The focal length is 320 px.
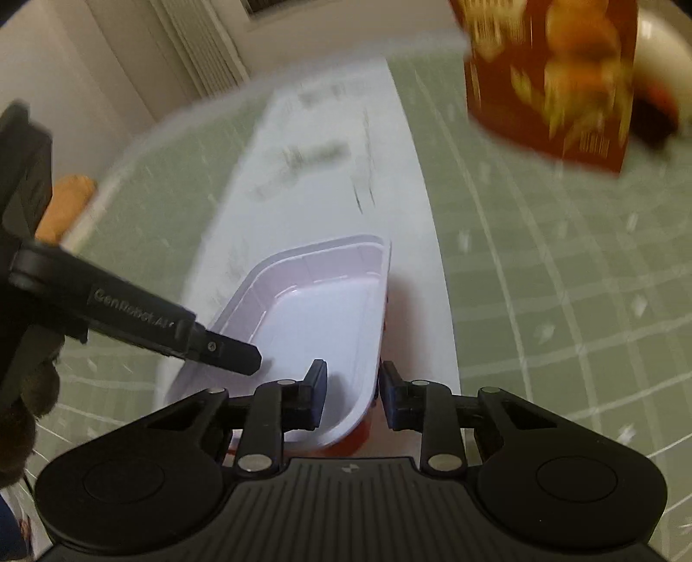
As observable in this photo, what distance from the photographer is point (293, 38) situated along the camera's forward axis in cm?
143.7

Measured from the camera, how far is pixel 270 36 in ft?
4.66

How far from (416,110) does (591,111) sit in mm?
288

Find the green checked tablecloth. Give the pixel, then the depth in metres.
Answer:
[562, 302], 0.225 metres

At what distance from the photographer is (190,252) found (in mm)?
409

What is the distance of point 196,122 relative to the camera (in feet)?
2.73

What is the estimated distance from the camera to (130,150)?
1011 mm

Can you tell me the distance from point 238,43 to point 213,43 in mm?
156

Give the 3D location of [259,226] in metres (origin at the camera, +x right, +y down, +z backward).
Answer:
(-0.116, -0.083, -0.393)

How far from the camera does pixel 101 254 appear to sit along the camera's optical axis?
52.8 cm

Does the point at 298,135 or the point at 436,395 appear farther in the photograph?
the point at 298,135

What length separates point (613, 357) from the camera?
18.4cm

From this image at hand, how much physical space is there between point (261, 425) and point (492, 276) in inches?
9.55

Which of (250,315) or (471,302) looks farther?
(471,302)

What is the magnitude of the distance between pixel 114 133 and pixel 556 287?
6.022ft

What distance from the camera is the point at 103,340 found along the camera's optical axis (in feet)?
1.21

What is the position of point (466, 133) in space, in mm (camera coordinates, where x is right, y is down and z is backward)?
(163, -222, -393)

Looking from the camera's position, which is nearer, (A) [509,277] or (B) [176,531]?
(B) [176,531]
